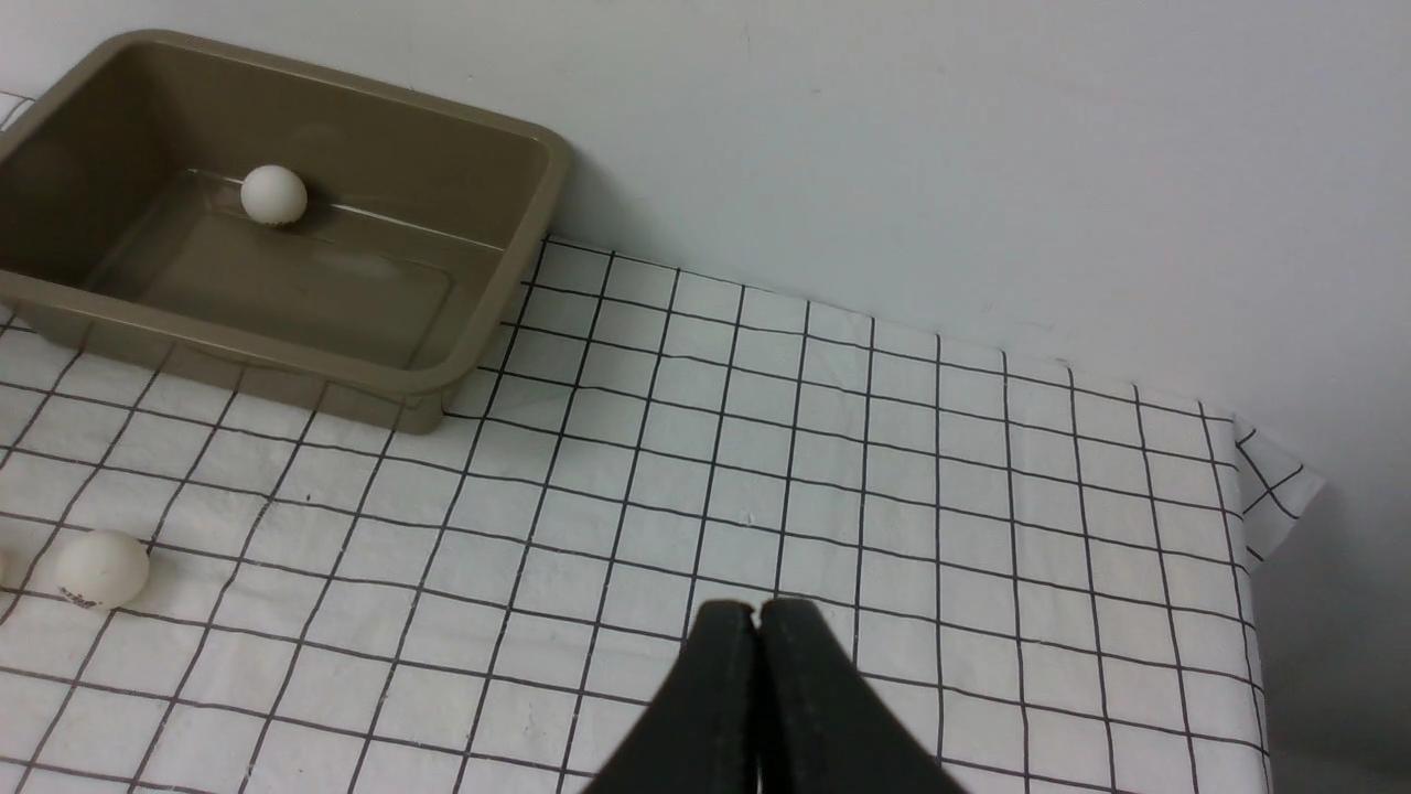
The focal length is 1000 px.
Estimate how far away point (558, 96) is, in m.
0.62
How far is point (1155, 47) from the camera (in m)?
0.52
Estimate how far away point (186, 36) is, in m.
0.64
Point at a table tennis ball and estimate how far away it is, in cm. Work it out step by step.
Position in the image: (271, 191)
Opposite edges: (273, 164), (273, 224)
Span in the image = 224 − 164 = 60 px
True span ≈ 3.9 cm
Depth = focal length × true span / span in the image = 1000 × 3.9 / 60 = 65.0 cm
